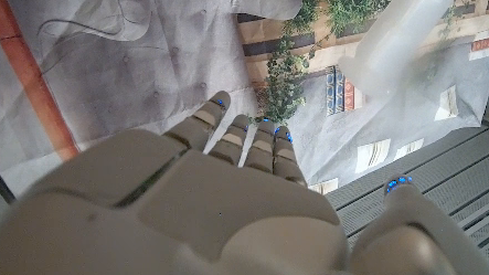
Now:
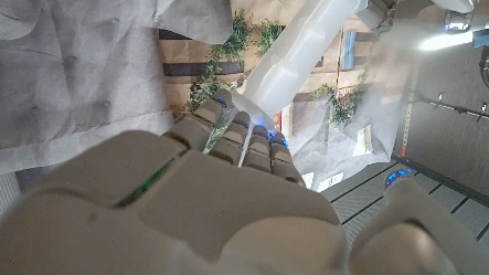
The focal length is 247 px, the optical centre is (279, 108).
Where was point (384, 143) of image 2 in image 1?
[473, 105]
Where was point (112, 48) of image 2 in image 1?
[203, 36]
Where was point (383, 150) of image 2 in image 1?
[472, 113]
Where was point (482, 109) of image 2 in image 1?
out of view
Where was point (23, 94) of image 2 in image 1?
[147, 82]
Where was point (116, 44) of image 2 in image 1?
[206, 33]
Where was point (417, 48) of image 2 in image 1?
moved
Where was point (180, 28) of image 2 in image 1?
[254, 9]
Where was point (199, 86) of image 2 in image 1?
[275, 62]
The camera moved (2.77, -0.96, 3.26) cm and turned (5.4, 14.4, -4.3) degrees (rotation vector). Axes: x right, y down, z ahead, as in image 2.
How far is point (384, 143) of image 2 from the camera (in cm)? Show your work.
Match in image 1: (473, 105)
Lens distortion: small
Without the rotation = (473, 105) rotated by (-5.4, -14.4, 4.3) degrees = (387, 138)
Disparity in y = 138 − 143 = -5 px, too small to triangulate
Depth by eye ≈ 116.0 cm
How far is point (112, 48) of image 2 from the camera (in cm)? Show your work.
Match in image 1: (203, 36)
Lens distortion: small, but non-square pixels can throw off triangulation
Depth by eye ≈ 50.2 cm
